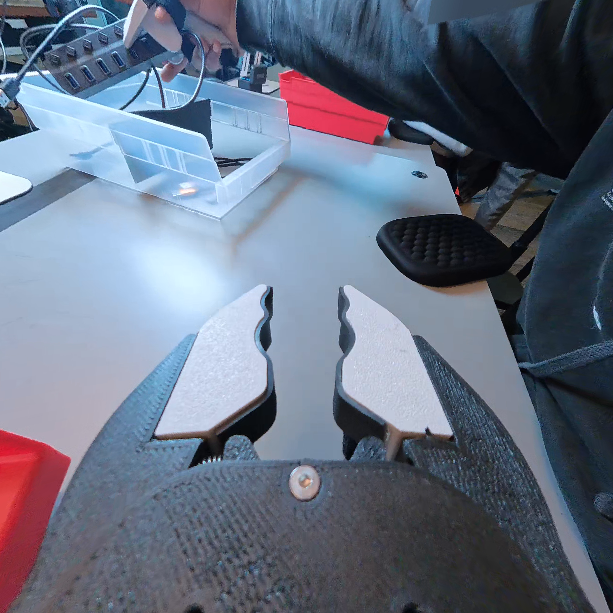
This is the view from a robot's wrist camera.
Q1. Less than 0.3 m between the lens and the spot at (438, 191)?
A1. no

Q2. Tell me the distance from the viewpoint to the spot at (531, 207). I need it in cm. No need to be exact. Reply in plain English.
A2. Relative to the camera, the spot at (531, 207) sits at a depth of 231 cm.

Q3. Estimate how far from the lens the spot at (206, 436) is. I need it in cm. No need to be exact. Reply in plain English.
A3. The spot at (206, 436) has a depth from the camera of 6 cm.

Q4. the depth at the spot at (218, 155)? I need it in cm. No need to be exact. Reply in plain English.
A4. Along the camera's viewing axis, the spot at (218, 155) is 48 cm out.

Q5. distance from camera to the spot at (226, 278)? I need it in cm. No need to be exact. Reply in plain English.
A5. The estimated depth of the spot at (226, 278) from the camera is 28 cm.

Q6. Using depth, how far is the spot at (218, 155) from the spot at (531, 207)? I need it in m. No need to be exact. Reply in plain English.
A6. A straight line from the spot at (218, 155) to the spot at (531, 207) would be 2.91 m long.

